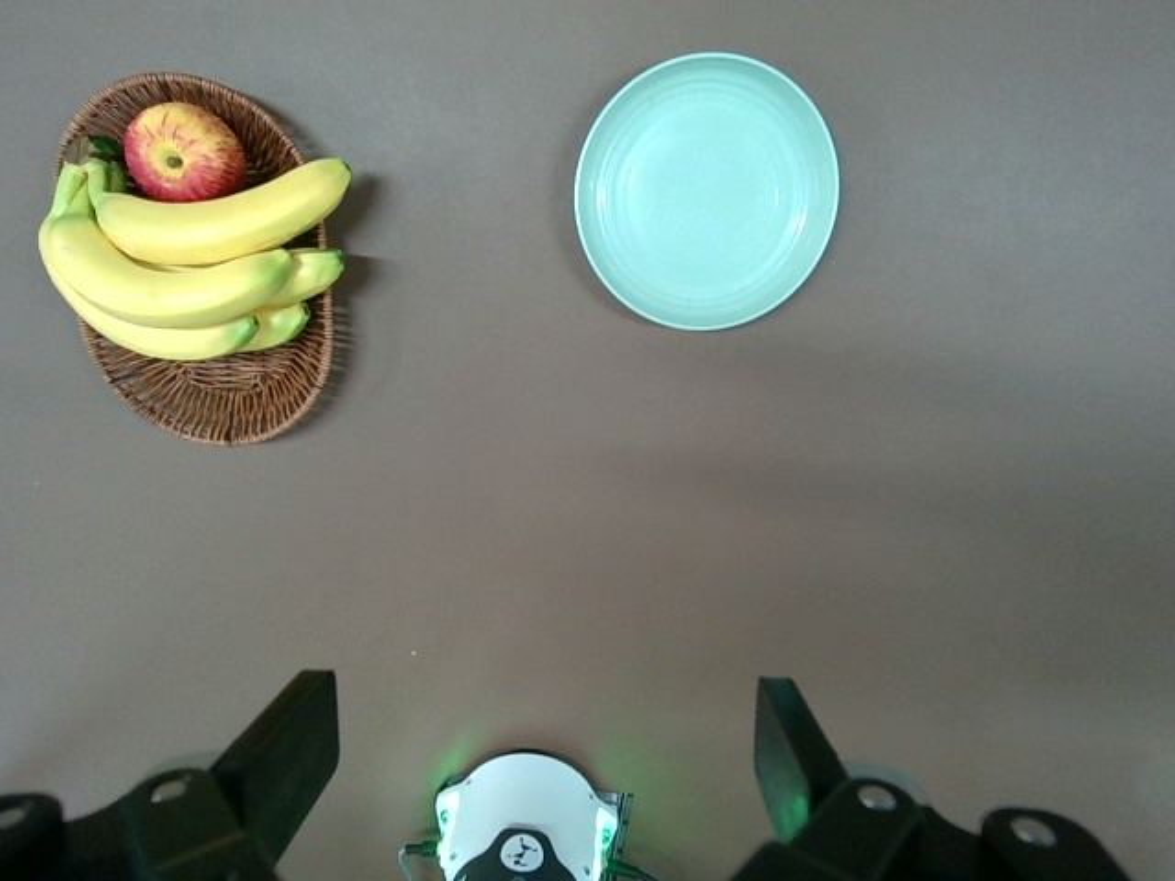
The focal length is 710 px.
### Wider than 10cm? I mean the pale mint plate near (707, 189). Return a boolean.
True

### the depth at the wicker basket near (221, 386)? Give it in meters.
Approximately 0.599m

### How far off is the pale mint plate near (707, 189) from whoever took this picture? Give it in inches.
Approximately 21.6in

